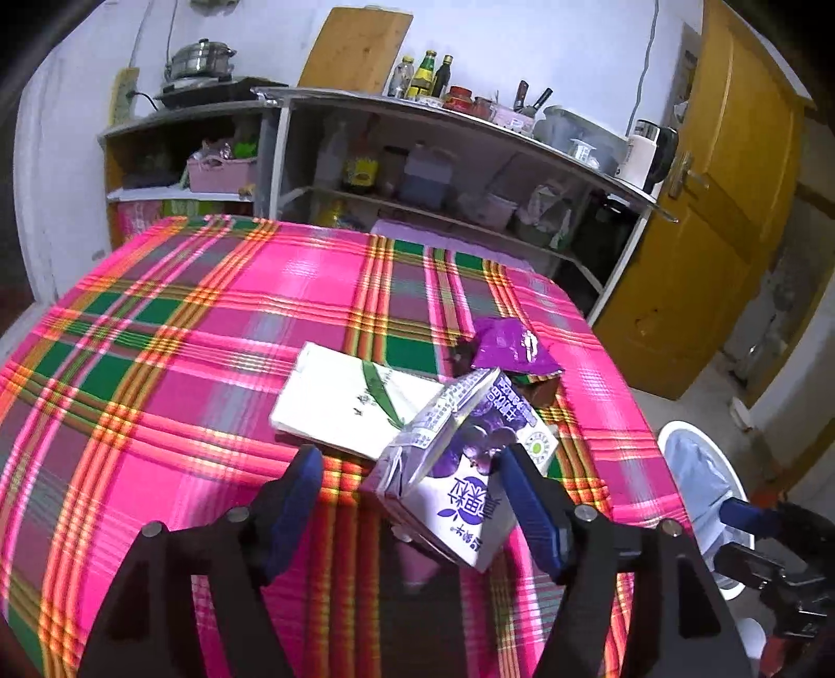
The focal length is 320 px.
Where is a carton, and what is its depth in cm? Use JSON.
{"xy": [461, 470], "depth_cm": 11.0}
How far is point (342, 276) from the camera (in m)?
0.289
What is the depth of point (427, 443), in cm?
10.9
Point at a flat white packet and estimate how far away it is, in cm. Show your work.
Position in the image: (349, 401)
Endpoints: (341, 450), (368, 361)
Size in the image = √((368 − 341)² + (450 − 361)²) = 93 px
Real size ≈ 4.3 cm
Depth = focal length × real size ÷ size in the image = 320 × 4.3 ÷ 93 = 14.8 cm
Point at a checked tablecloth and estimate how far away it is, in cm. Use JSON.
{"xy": [173, 365], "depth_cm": 16.4}
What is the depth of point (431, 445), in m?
0.109
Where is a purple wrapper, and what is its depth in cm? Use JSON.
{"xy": [508, 346], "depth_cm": 19.4}
